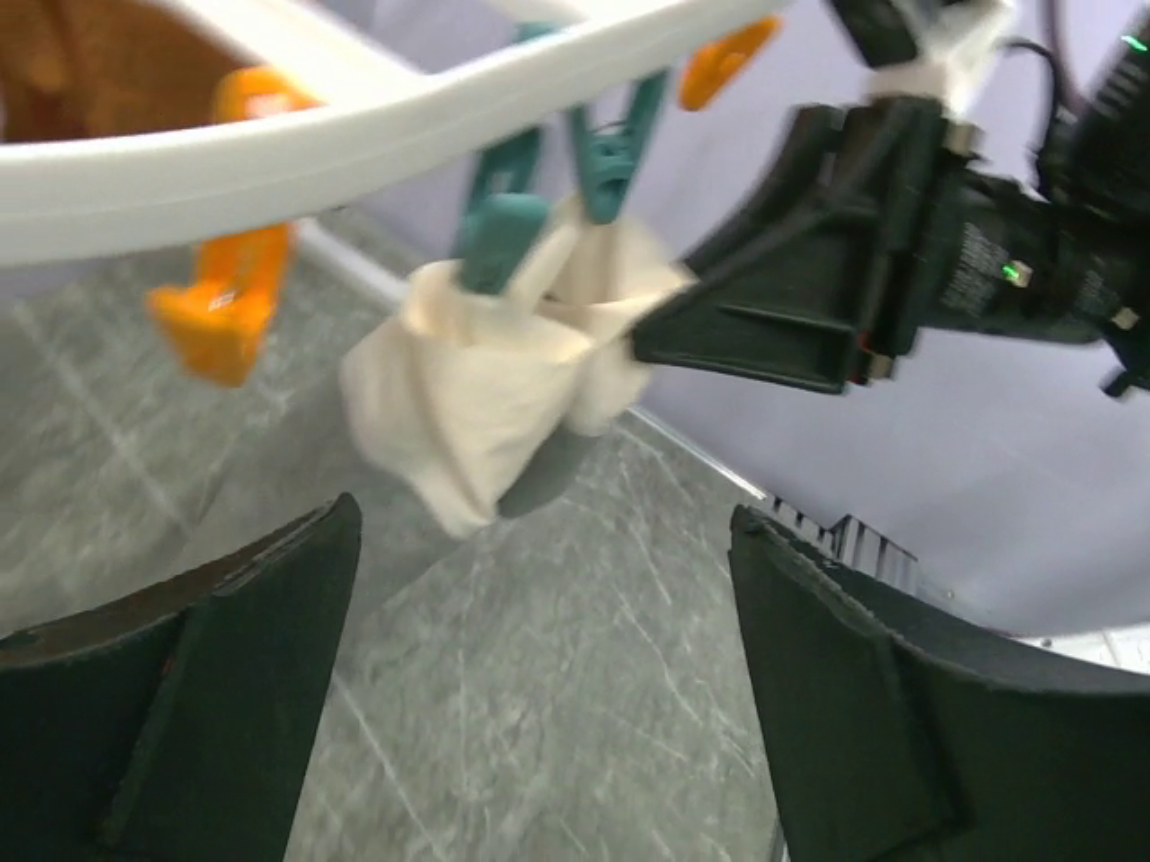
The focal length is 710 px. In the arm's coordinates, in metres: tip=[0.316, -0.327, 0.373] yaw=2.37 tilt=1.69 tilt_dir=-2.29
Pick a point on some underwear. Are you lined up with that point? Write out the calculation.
Underwear: pixel (487, 385)
Where the gripper would land, going straight down: below the image
Offset right in the image ≈ -0.013 m
Offset up in the image ≈ 0.062 m
Image right, in the arm's axes = (cos(yaw), sin(yaw)) = (cos(2.37), sin(2.37)) = (-0.717, 0.697)
Image up, in the arm's axes = (-sin(yaw), cos(yaw)) = (-0.697, -0.717)
Move = offset right · image right + offset up · image up = -0.013 · (-0.717, 0.697) + 0.062 · (-0.697, -0.717) = (-0.034, -0.054) m
Target = tip + move = (0.316, -0.327) + (-0.034, -0.054) = (0.282, -0.381) m
Length of the move = √((-0.034)² + (-0.054)²) = 0.064 m
Lined up (within 0.02 m)? 0.064 ≥ 0.02, so no
